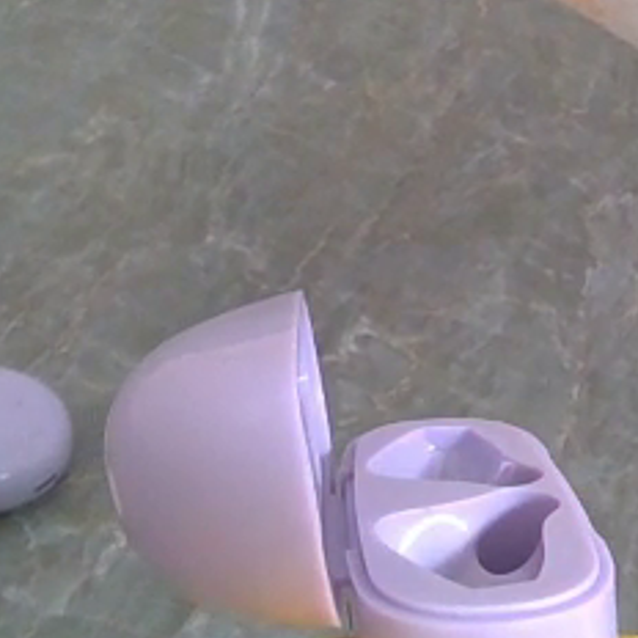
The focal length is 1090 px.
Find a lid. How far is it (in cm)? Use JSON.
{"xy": [218, 433], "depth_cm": 7.6}
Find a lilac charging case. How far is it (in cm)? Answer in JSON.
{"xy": [444, 543], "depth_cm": 8.7}
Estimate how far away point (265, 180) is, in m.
0.480
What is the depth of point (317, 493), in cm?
7.4
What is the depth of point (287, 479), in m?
0.073
